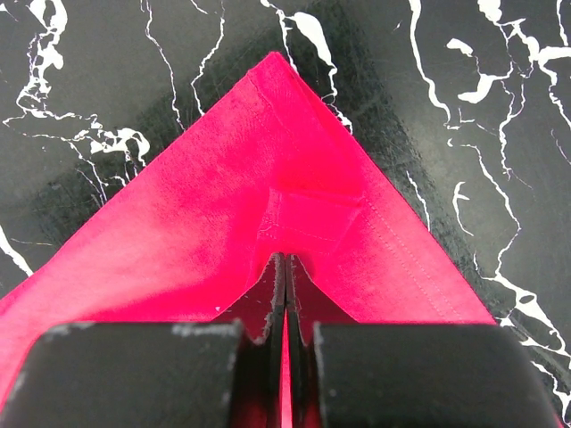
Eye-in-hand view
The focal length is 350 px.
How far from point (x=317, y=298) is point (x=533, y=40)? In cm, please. ~14.8cm
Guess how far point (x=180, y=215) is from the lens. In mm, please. ~171mm
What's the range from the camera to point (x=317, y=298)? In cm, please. ~9.7cm
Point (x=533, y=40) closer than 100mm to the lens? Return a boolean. False
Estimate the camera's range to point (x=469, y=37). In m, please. ~0.151m
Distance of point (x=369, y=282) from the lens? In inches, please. ~6.8in
